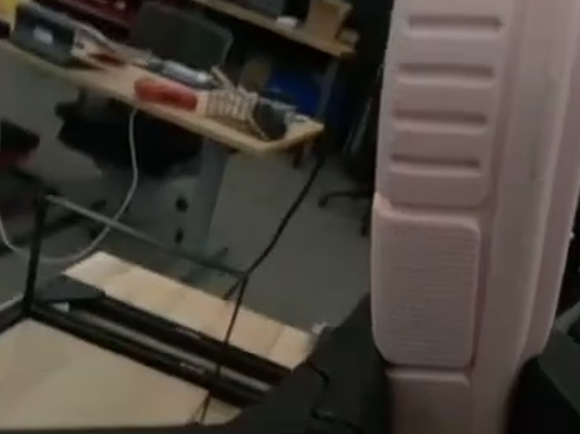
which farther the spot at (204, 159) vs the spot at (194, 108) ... The spot at (204, 159).
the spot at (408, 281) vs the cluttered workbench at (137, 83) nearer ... The spot at (408, 281).
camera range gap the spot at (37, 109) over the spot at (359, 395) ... 2.92 m.
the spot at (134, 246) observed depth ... 2.53 m.
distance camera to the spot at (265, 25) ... 4.13 m.
